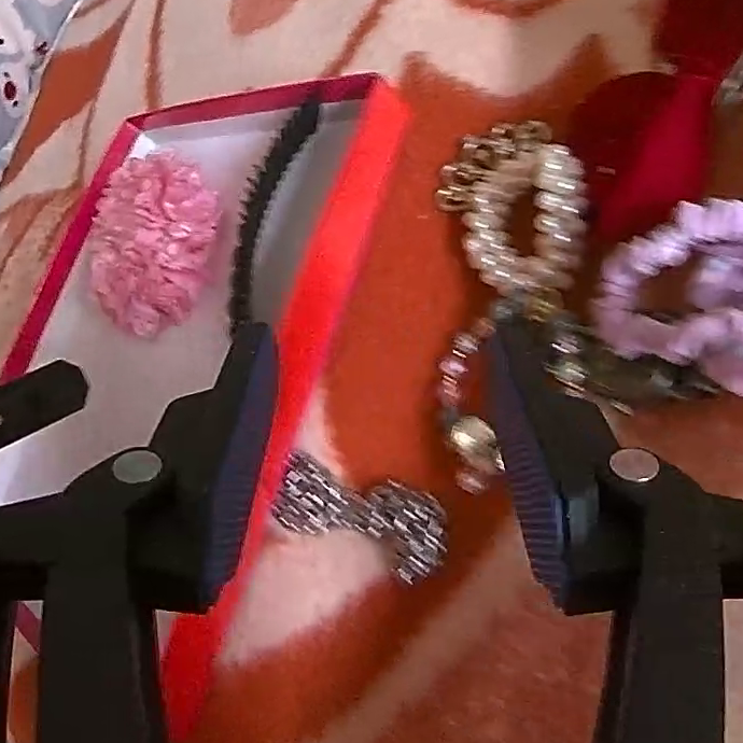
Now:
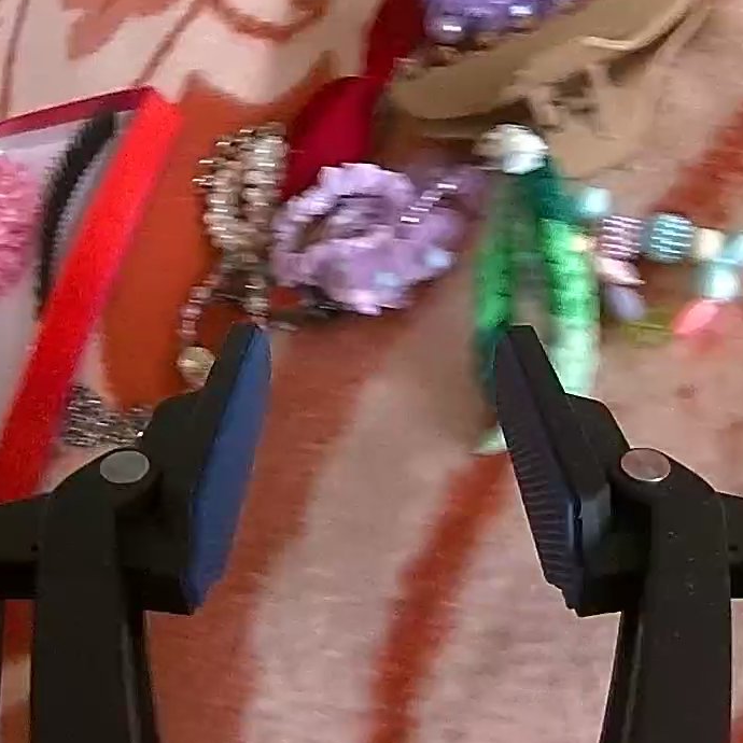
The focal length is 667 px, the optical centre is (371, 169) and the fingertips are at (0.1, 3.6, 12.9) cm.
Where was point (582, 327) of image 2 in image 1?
out of view
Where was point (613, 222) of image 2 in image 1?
out of view
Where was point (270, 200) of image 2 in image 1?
[574, 234]
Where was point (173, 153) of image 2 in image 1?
[403, 156]
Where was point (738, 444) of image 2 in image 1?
out of view
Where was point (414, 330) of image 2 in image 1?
out of view
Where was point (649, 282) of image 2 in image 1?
out of view
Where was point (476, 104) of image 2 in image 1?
out of view
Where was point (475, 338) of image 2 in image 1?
out of view
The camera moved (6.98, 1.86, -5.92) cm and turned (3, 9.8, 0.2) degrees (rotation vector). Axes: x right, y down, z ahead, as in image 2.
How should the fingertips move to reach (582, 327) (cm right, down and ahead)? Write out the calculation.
In image 1: out of view, so can't triangulate
Depth by eye ≈ 14.6 cm
Right of the camera ≈ 4.9 cm
Down from the camera ≈ 3.7 cm
Offset = (right, down, depth) − fingertips = (4.9, 3.7, 14.6) − (0.1, 3.6, 12.9) = (4.8, 0.1, 1.7) cm
If I closed now, would that point be between the fingertips? no
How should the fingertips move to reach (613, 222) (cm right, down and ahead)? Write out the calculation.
In image 1: out of view, so can't triangulate
Depth by eye ≈ 17.2 cm
Right of the camera ≈ 6.5 cm
Down from the camera ≈ 1.4 cm
Offset = (right, down, depth) − fingertips = (6.5, 1.4, 17.2) − (0.1, 3.6, 12.9) = (6.4, -2.2, 4.3) cm
If I closed now, would that point be between the fingertips? no
